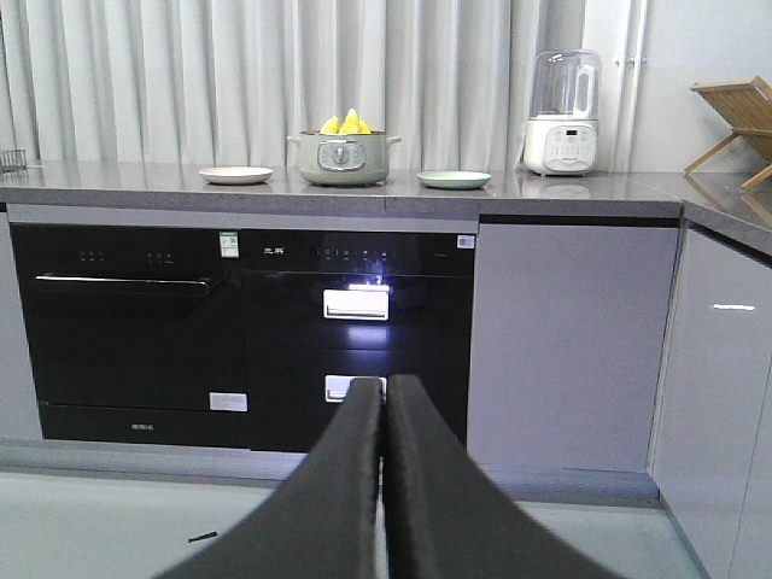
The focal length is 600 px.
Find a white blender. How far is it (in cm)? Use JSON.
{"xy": [562, 115], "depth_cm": 180.5}
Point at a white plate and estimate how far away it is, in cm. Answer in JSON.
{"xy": [235, 174], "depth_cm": 159.9}
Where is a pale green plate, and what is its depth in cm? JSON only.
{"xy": [456, 179], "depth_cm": 149.8}
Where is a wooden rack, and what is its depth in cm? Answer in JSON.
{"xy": [736, 120], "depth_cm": 178.8}
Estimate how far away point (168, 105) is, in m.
2.04
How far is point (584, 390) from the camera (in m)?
1.53
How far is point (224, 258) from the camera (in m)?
1.51
